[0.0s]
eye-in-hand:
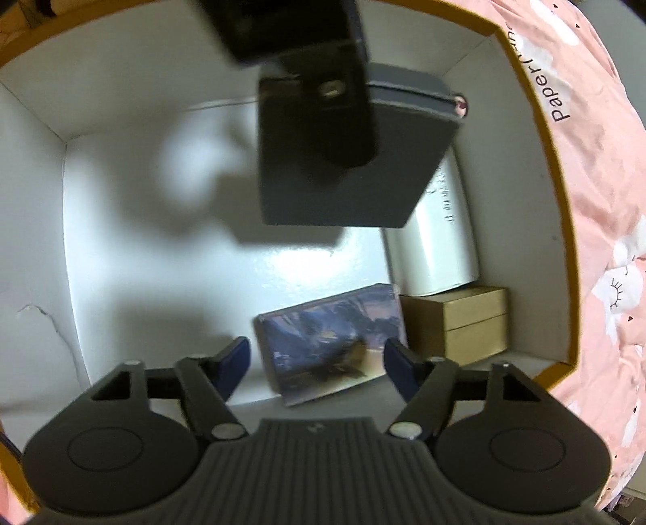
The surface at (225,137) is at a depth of 178 mm.
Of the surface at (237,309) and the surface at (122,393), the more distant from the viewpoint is the surface at (237,309).
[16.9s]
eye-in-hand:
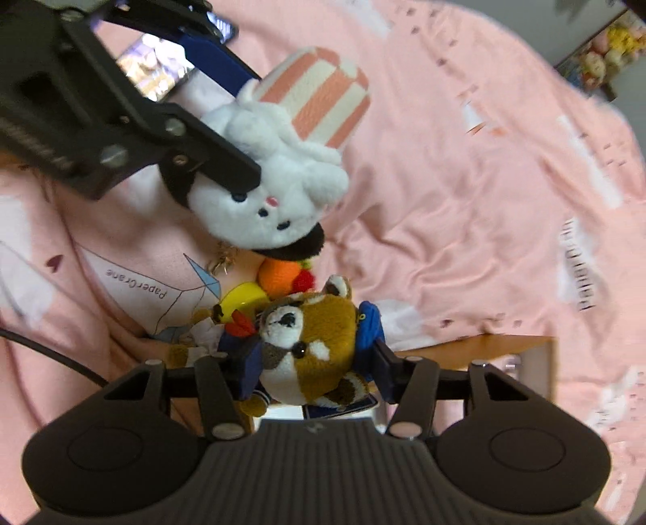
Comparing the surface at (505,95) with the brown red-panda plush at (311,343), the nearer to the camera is the brown red-panda plush at (311,343).
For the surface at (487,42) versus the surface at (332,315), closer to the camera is the surface at (332,315).
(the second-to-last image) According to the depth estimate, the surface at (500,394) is 64 mm from the camera.
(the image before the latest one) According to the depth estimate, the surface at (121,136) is 163 mm from the camera.
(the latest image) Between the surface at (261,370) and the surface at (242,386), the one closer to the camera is the surface at (242,386).
